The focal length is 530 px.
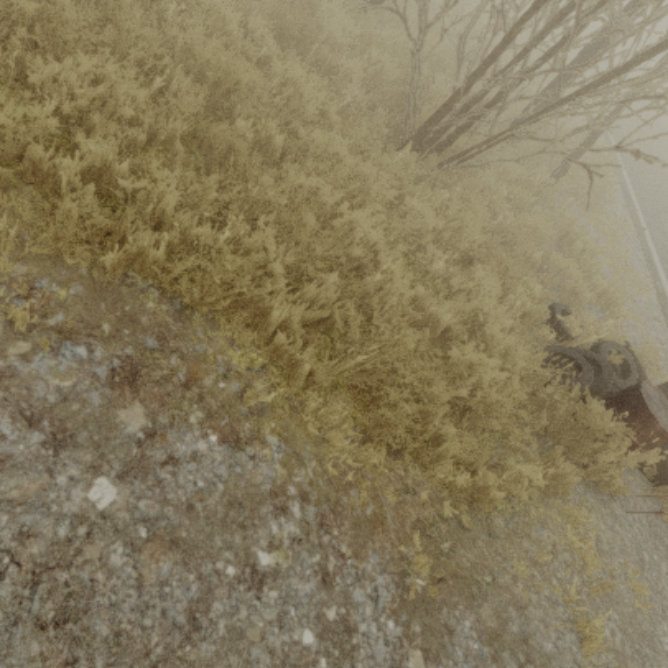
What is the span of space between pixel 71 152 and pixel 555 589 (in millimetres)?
5031

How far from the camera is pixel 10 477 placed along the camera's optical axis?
2575mm

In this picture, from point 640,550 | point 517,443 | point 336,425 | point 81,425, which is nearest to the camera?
point 81,425

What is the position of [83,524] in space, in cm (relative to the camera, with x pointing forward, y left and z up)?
(270, 130, -96)

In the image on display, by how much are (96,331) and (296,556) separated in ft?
6.17

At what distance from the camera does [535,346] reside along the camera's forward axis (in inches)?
249

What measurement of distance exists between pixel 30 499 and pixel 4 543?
22cm

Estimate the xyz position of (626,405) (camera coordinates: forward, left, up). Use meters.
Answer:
(5.37, -2.70, -0.63)

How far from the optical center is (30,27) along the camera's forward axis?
12.6 ft

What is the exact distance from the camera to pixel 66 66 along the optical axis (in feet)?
11.4

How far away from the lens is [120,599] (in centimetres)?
267

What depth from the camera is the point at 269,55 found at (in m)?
6.05

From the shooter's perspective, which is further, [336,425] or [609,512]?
[609,512]

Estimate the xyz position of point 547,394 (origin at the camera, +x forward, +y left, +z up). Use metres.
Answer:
(5.57, -2.07, -0.55)

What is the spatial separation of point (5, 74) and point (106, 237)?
159 centimetres

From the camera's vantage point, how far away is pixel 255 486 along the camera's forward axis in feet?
11.3

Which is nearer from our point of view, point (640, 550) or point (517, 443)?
point (517, 443)

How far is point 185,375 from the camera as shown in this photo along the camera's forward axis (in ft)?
11.5

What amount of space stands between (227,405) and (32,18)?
11.4 ft

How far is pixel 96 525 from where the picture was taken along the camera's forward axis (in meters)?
2.74

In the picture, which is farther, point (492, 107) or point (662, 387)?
point (662, 387)

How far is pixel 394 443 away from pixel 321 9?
6.24 m

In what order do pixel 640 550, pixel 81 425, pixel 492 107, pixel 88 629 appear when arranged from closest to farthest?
pixel 88 629
pixel 81 425
pixel 640 550
pixel 492 107
